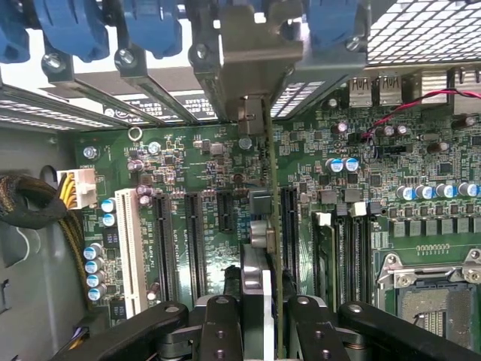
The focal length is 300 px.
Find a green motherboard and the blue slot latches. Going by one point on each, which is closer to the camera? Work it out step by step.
Green motherboard: at (187, 173), depth ≈ 19.1 cm
Blue slot latches: at (149, 30), depth ≈ 6.9 cm
Compare the depths: 6.9 < 19.1
Closer to the camera: blue slot latches
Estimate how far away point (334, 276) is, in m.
0.18
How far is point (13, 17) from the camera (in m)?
0.07
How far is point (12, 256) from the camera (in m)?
0.14
